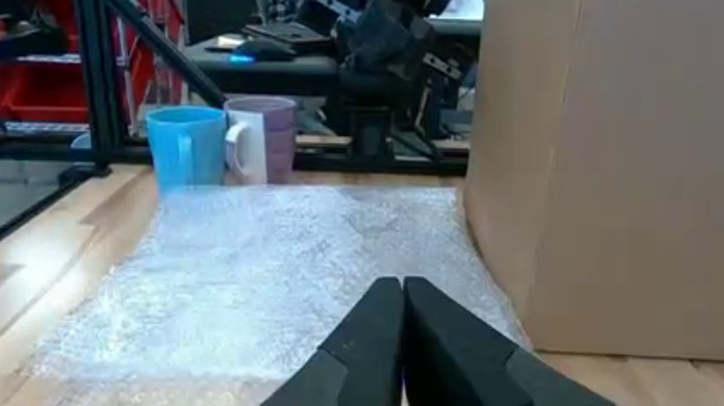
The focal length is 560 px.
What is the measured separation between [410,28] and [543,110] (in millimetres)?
251

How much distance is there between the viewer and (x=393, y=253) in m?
0.490

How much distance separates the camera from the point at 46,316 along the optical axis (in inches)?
15.03

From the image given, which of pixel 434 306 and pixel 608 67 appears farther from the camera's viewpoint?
pixel 608 67

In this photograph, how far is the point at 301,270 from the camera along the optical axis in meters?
0.456

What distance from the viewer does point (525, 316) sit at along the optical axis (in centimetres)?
38.8

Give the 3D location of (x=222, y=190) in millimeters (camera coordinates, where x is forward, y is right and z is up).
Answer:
(613, -155, 14)

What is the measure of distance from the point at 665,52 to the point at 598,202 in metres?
0.093

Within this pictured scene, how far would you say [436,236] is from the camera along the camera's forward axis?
523 mm

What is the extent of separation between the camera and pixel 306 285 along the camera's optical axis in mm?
433

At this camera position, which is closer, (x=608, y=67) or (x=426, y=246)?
(x=608, y=67)

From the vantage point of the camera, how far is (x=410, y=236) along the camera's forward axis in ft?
1.709

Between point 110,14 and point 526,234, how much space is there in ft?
1.985

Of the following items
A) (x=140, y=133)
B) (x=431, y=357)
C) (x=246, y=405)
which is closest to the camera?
(x=431, y=357)

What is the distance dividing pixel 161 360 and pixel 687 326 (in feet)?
1.149

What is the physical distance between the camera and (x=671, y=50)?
12.00 inches

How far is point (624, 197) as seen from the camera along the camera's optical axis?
0.341 m

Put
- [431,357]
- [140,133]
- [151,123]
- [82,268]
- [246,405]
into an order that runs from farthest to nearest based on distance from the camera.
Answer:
[140,133]
[151,123]
[82,268]
[246,405]
[431,357]

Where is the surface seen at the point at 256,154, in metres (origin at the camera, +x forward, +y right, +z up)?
(0.668, -0.127, 0.059)

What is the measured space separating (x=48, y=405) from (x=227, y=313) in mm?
125

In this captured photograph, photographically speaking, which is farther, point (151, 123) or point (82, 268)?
point (151, 123)

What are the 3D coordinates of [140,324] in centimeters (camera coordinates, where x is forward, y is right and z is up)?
(37.8, -15.3, -8.4)

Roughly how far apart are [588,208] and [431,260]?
0.532 feet
